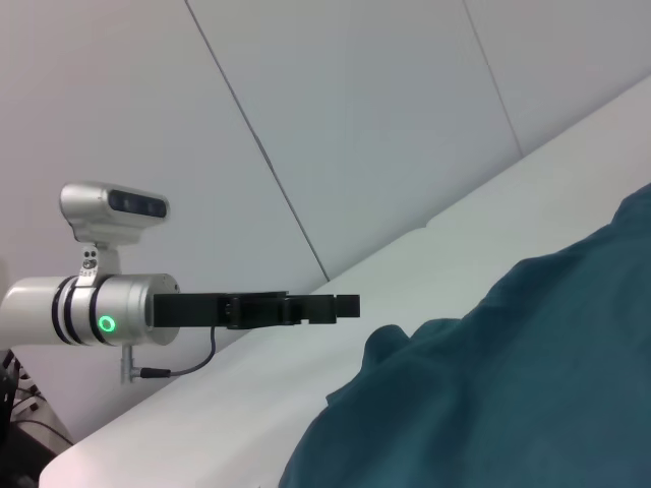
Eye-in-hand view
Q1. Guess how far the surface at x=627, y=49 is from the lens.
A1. 105.1 cm

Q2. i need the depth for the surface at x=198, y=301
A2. 47.1 cm

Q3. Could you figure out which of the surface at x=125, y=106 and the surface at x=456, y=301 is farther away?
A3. The surface at x=125, y=106

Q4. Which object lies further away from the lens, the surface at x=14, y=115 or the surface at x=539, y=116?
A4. The surface at x=539, y=116

